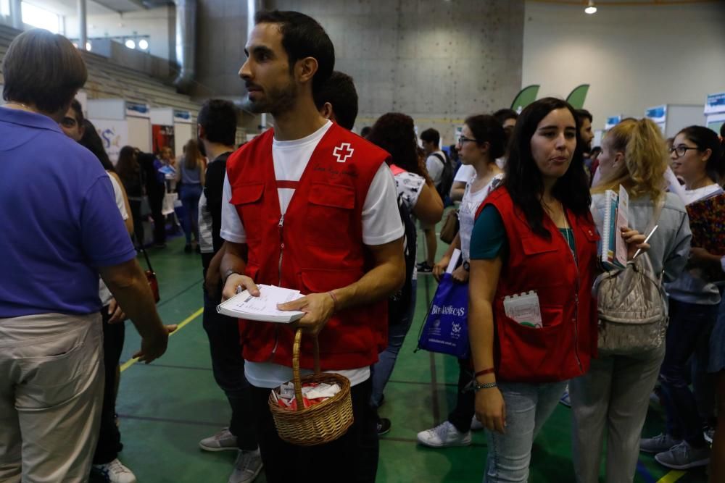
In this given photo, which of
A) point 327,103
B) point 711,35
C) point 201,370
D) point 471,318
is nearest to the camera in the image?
point 471,318

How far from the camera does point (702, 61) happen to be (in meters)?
17.2

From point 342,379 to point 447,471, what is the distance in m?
1.69

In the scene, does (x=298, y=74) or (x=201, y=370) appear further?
(x=201, y=370)

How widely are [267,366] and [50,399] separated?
0.62 m

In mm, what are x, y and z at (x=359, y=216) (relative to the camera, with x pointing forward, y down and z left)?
(1453, -70, 7)

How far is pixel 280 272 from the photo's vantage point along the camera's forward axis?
145 cm

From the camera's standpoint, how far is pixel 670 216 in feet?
6.54

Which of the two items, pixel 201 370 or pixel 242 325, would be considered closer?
pixel 242 325

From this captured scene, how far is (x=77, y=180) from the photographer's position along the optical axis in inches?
54.9

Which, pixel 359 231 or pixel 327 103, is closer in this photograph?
pixel 359 231

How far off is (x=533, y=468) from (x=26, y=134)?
270 centimetres

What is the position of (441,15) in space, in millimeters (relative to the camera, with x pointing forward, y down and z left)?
(18453, -8157, -2863)

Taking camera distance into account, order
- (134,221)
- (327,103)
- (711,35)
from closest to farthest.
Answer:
(327,103)
(134,221)
(711,35)

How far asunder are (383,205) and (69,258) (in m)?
0.91

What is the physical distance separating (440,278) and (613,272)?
4.32ft

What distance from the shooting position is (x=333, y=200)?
140 centimetres

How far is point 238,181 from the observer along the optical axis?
1562mm

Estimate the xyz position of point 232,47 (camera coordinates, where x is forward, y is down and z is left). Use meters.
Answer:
(19.61, -7.45, 4.99)

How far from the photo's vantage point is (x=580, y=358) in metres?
1.78

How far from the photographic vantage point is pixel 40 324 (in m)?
1.41

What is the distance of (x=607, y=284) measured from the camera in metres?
1.79

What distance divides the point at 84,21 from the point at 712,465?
63.8ft
